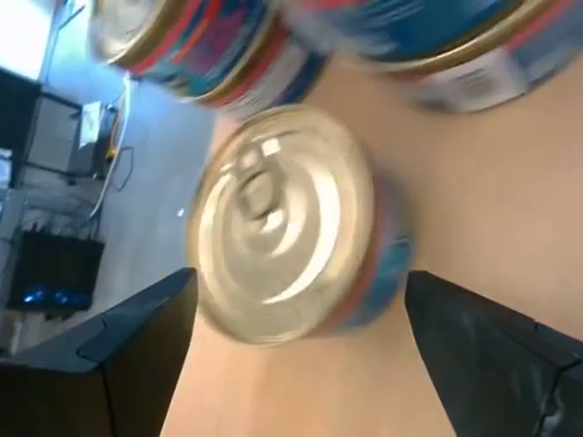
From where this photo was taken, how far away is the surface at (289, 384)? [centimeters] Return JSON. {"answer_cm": 16.8}
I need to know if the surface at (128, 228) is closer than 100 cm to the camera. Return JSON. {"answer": false}
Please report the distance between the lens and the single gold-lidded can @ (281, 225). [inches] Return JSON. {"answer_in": 5.0}
